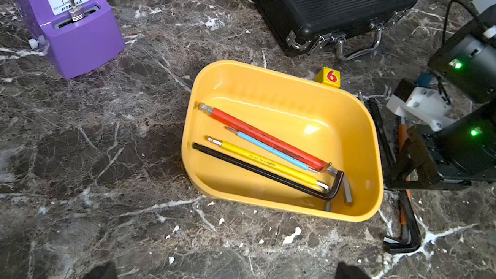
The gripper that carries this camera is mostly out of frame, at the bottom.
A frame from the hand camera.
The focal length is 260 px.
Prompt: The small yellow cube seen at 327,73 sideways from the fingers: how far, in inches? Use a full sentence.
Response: Lining my fingers up with the small yellow cube seen at 327,73 takes a sideways move of 6.0 in right.

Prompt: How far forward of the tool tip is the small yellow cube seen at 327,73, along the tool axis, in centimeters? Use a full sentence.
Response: Projected onto the approach axis, the distance from the fingertips to the small yellow cube seen at 327,73 comes to 32.8 cm.

